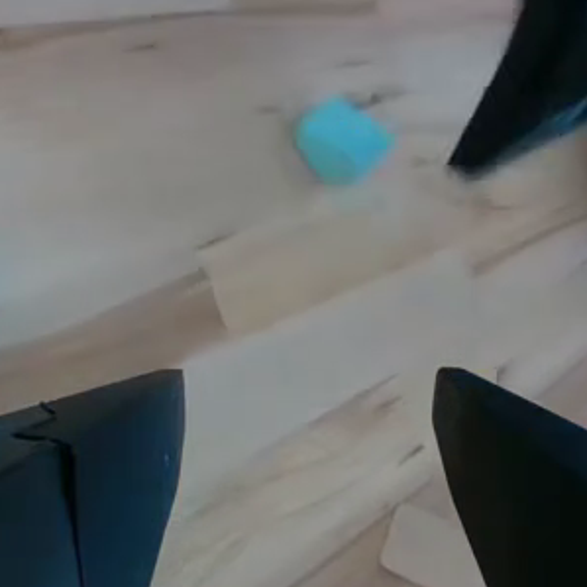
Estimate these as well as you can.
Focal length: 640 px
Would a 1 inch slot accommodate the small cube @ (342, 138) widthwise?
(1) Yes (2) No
2

